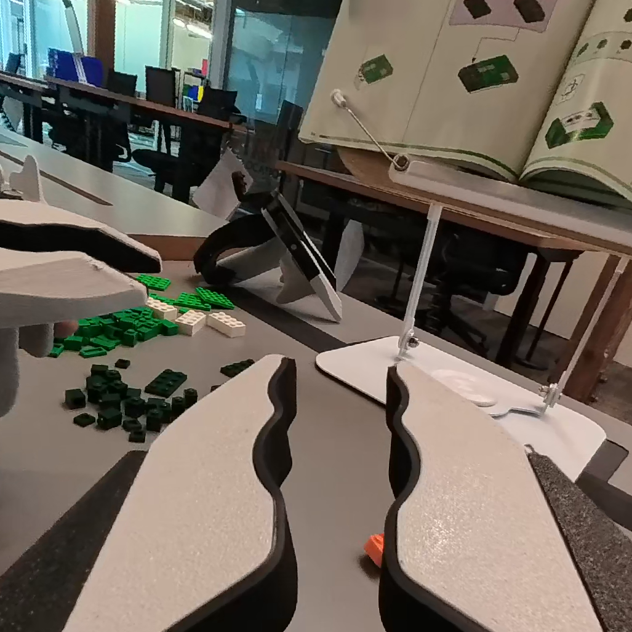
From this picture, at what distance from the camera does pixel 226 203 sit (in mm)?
3491

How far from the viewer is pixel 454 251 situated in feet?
5.812

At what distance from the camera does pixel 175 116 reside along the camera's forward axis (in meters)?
3.195

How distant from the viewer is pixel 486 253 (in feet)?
5.643

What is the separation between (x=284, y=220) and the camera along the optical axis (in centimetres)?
53.0

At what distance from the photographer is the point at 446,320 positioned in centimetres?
272.3

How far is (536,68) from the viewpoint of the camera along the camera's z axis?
1.143ft

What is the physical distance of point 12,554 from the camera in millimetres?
184

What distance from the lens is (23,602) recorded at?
0.063 meters
